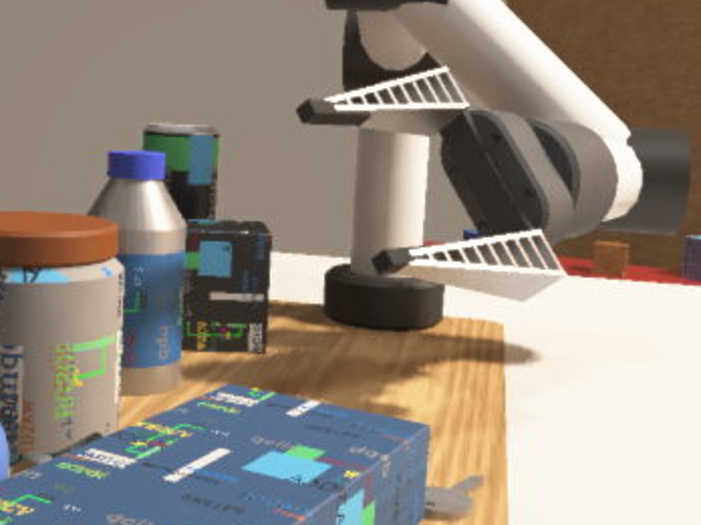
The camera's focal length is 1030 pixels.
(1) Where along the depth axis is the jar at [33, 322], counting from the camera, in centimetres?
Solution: 40.7 centimeters.
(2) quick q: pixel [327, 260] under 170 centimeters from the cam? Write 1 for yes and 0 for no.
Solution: 1
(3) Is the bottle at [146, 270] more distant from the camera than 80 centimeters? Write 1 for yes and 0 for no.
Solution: 0
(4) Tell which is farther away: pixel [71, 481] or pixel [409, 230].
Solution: Pixel [409, 230].
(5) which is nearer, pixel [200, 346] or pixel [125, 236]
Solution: Pixel [125, 236].
